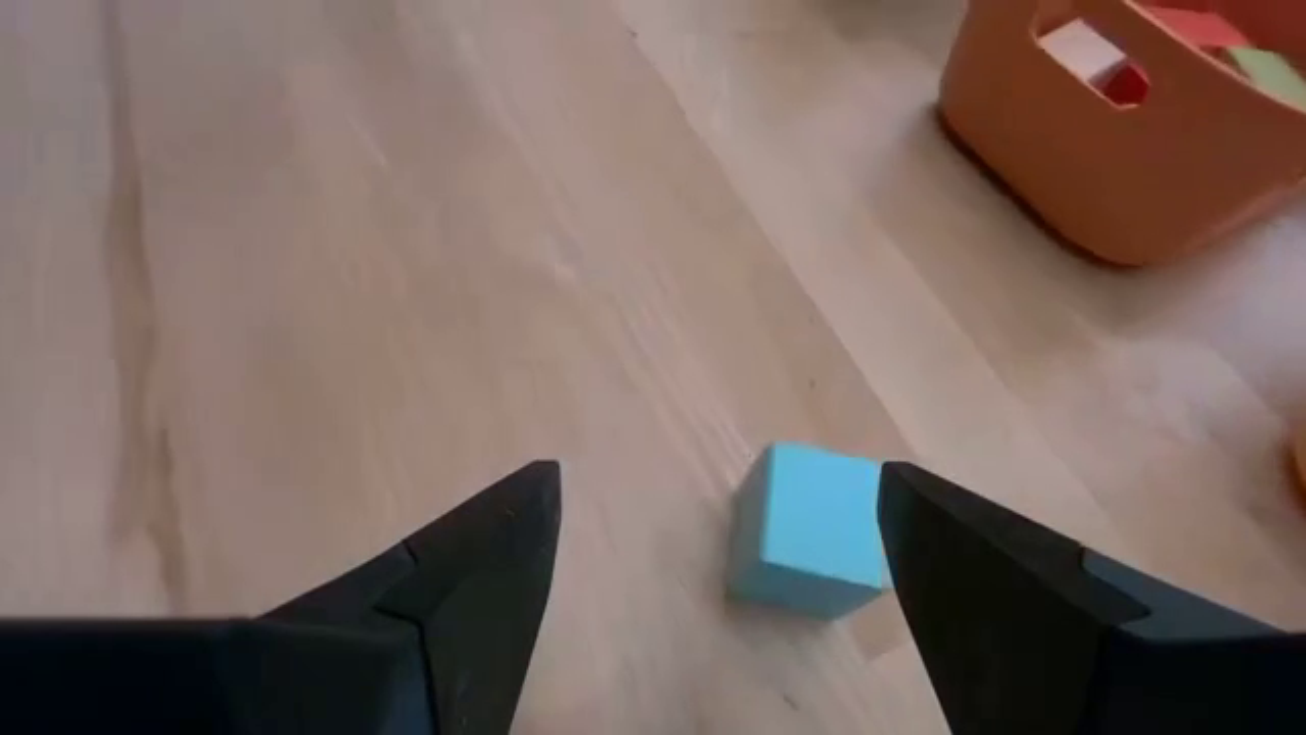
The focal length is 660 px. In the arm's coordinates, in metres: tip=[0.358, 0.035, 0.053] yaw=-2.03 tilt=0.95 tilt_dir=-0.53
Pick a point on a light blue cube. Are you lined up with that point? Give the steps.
Light blue cube: at (813, 527)
Where the gripper would land, going straight down: (673, 590)
Gap right in the image ≈ 0.027 m
Gap up in the image ≈ 0.008 m
Image right, in the arm's axes = (cos(yaw), sin(yaw)) = (cos(-2.03), sin(-2.03)) = (-0.443, -0.896)
Image up, in the arm's axes = (-sin(yaw), cos(yaw)) = (0.896, -0.443)
Move = gap right × image right + gap up × image up = 0.027 × (-0.443, -0.896) + 0.008 × (0.896, -0.443) = (-0.005, -0.028) m
New position = tip + move = (0.358, 0.035) + (-0.005, -0.028) = (0.353, 0.007) m
Length of the move = √((-0.005)² + (-0.028)²) = 0.028 m
Lined up (within 0.02 m)? 0.028 ≥ 0.02, so no
